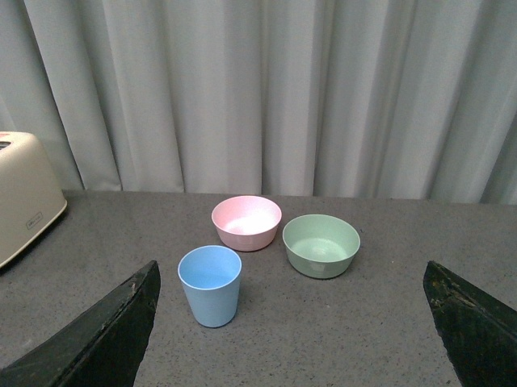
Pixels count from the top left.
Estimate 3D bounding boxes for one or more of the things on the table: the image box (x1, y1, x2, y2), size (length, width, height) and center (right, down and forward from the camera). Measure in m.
blue cup: [178, 245, 242, 327]; [0.076, 0.074, 0.084]; [-0.060, 0.124, 0.409] m

